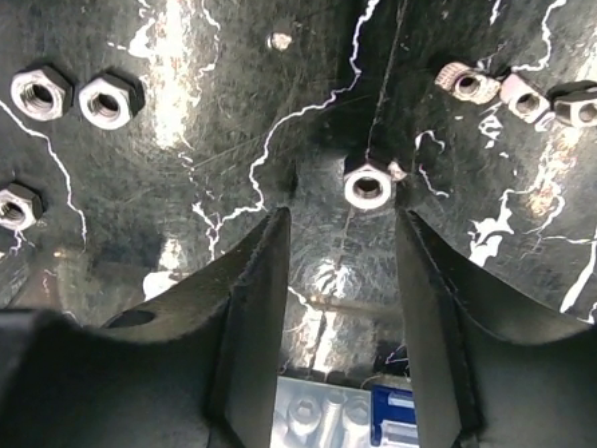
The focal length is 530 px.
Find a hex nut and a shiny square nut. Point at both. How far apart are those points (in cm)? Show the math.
Hex nut: pixel (40, 94), depth ≈ 14.2 cm
Shiny square nut: pixel (581, 108), depth ≈ 13.6 cm
Gap across the image ≈ 14.5 cm
Depth gap = 14.2 - 13.6 = 0.6 cm
Total distance = sqrt(gap across the image^2 + depth gap^2) = sqrt(14.5^2 + 0.6^2) = 14.5 cm
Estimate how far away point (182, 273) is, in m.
0.17
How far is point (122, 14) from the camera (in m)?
0.13
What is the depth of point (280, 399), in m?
0.19
